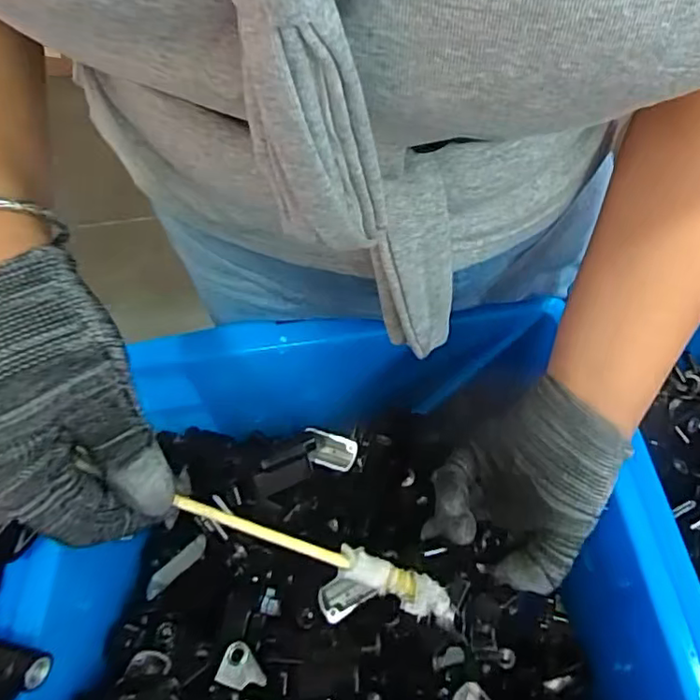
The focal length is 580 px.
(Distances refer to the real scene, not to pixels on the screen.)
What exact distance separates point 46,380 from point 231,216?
4.27 inches

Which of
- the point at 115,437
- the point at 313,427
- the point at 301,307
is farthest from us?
the point at 313,427

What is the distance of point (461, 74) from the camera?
0.14m

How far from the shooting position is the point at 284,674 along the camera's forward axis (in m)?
0.50

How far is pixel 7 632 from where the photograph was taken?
395mm

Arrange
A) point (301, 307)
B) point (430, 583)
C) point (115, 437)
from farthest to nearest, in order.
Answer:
1. point (301, 307)
2. point (430, 583)
3. point (115, 437)

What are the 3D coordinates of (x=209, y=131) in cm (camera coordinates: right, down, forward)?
(-6.1, -9.9, 26.3)

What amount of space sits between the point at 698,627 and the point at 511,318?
9.12 inches

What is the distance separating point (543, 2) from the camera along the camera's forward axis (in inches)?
4.59

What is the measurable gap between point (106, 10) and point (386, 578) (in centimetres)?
28.2

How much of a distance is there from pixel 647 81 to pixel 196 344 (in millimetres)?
397

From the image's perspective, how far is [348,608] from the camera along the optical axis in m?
0.50

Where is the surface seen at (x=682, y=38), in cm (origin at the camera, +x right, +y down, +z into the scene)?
(8.1, -7.6, 12.1)

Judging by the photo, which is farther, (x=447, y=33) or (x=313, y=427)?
(x=313, y=427)

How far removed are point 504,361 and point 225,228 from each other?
0.29 metres

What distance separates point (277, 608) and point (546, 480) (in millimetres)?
266

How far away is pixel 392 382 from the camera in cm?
52.3

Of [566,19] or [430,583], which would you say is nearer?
[566,19]

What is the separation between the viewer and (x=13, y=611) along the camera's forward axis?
1.301 ft

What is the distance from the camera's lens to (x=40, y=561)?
0.41 metres

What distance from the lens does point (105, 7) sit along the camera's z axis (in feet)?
0.46

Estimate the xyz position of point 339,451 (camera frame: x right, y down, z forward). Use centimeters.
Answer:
(-0.3, 8.8, 57.4)
